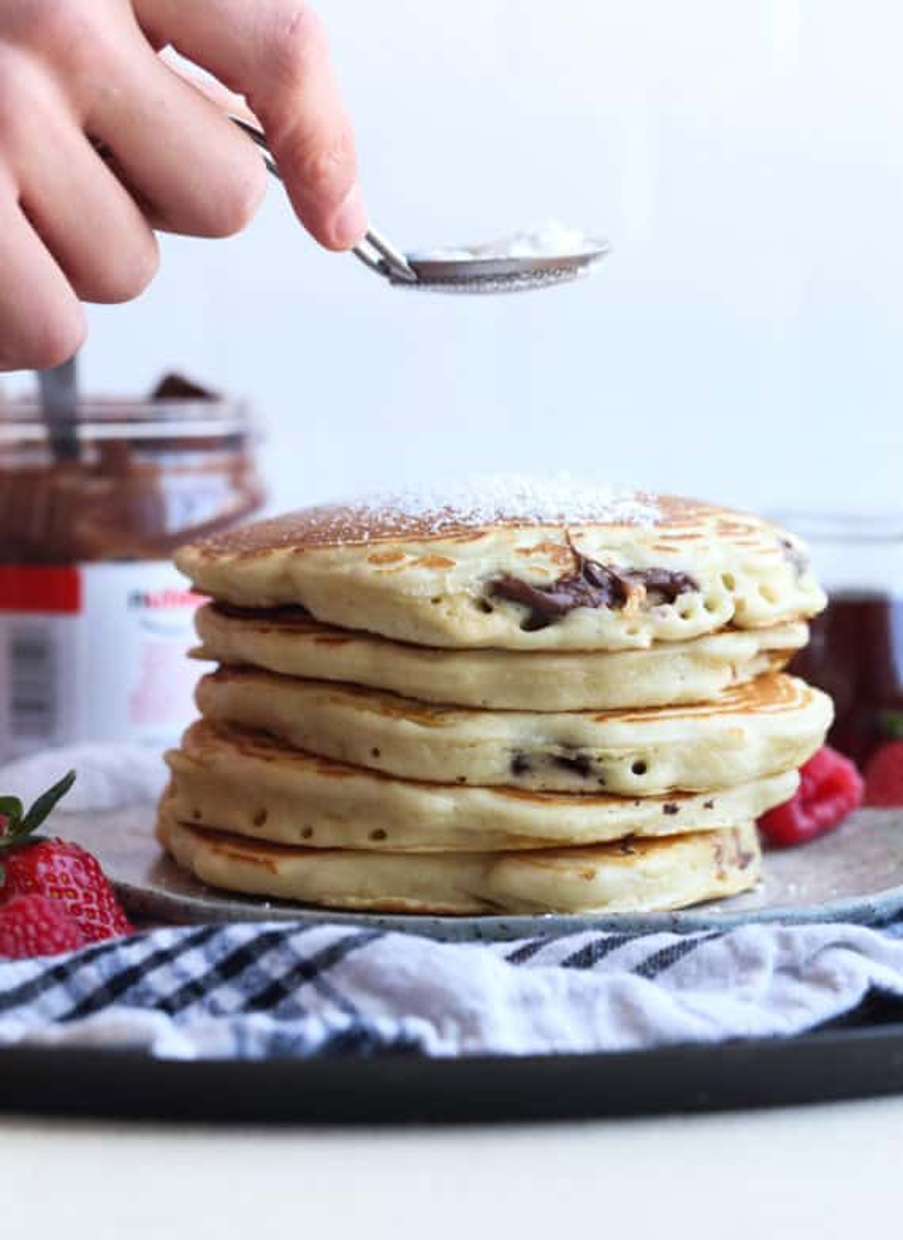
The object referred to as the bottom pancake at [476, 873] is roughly 103 millimeters long.
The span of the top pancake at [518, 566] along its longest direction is 111 millimeters.
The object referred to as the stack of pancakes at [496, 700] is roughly 111 millimeters long.
